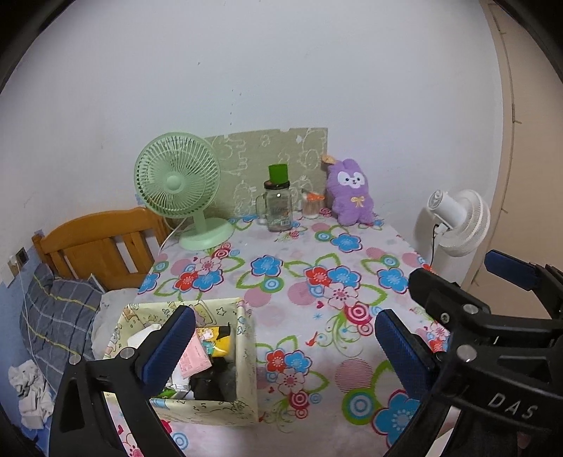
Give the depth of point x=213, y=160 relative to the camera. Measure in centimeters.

44.3

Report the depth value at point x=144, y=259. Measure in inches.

28.9

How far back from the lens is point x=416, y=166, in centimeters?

70.4

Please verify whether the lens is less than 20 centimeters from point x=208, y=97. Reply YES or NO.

NO

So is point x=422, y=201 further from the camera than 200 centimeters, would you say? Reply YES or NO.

NO

